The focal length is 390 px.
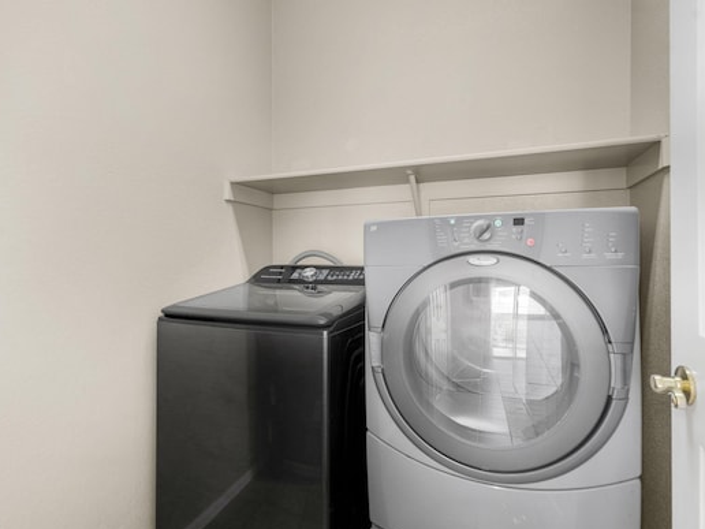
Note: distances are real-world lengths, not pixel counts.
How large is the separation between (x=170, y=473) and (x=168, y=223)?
846 mm

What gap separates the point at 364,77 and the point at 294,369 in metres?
1.48

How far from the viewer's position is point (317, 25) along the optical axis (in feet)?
6.64

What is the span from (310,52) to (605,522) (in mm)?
2218

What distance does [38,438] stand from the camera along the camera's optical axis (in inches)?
39.5

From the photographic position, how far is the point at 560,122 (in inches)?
65.9

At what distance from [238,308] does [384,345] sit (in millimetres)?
489

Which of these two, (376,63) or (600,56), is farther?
(376,63)

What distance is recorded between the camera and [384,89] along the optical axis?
1910 millimetres

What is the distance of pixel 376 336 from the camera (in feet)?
4.15

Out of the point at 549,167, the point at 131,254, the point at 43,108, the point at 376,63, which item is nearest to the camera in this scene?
the point at 43,108

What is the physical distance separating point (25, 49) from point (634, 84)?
199 centimetres

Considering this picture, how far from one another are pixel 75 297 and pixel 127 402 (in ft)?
1.28

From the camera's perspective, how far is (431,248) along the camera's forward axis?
3.97 feet

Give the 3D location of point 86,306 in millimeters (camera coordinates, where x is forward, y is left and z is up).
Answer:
(1115, 773, -123)

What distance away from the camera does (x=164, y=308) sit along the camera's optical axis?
135cm

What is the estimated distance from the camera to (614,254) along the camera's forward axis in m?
1.06

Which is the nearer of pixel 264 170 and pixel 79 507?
pixel 79 507

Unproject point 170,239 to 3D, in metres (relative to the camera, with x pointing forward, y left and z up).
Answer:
(1.40, 0.66, 0.09)

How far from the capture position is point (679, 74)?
0.75m

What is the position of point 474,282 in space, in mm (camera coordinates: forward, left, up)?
(1155, -351, -51)

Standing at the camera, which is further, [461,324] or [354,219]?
[354,219]

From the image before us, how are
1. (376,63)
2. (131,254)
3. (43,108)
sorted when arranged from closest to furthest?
(43,108), (131,254), (376,63)
